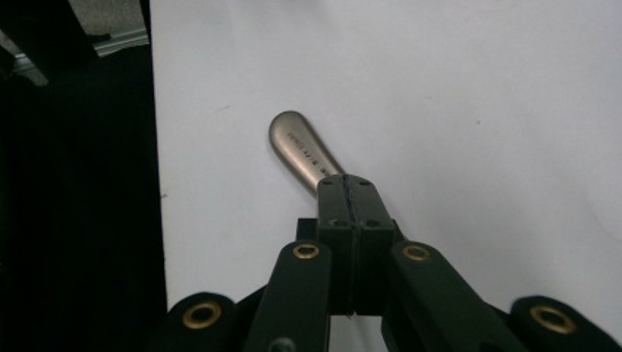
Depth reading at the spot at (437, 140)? Roughly 4.8 in.
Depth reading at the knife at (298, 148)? Roughly 4.2 in.
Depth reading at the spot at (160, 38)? Roughly 6.2 in.
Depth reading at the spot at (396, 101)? Roughly 5.2 in.
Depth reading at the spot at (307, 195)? Roughly 4.3 in.
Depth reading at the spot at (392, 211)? Roughly 4.4 in.
